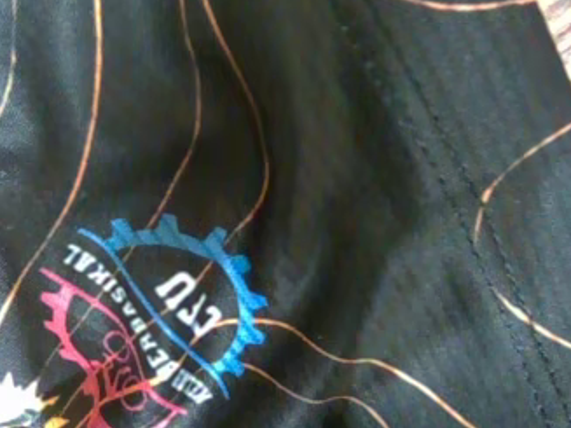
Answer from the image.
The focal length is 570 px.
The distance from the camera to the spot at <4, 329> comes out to 9 cm.
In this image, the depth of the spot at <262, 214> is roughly 8 cm.
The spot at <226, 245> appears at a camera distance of 9 cm.
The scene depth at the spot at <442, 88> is 8 cm.
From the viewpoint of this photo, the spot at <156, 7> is 7 cm away.
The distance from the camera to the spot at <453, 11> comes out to 7 cm.
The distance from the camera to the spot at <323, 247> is 9 cm.
